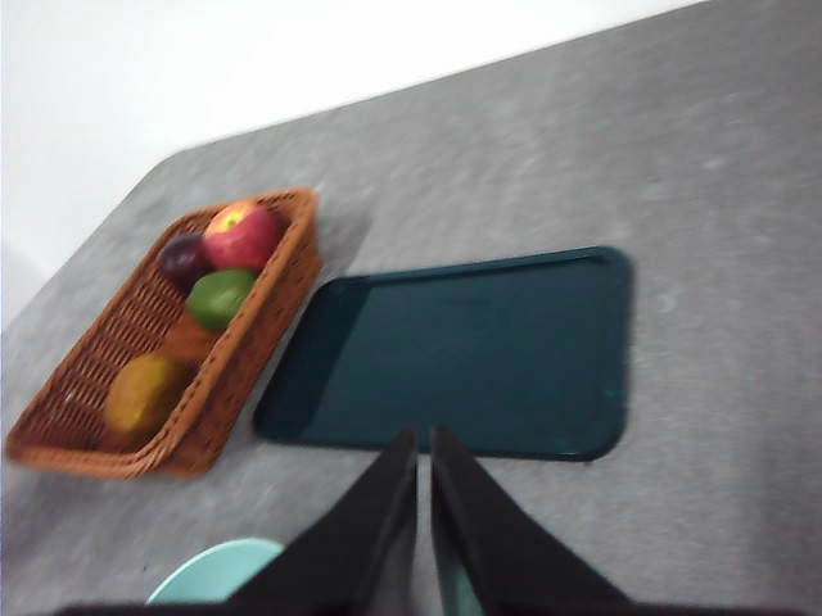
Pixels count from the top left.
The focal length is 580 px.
### Looking at this frame, how far are the fingertips from the green fruit at (218, 294)?
1: 13.9 centimeters
2: 23.3 centimeters
3: 38.9 centimeters
3

### In this image, how far are the gripper's fingertips from the yellow fruit at (147, 390)?
1: 25.0 centimeters
2: 37.7 centimeters
2

### how far do the fingers have to go forward to get to the red apple at (244, 234)
1: 22.1 centimeters
2: 38.5 centimeters
2

### How far do I need to slide sideways to line up with the red apple at (244, 234)?
1: right 15.2 centimeters
2: left 15.2 centimeters
2

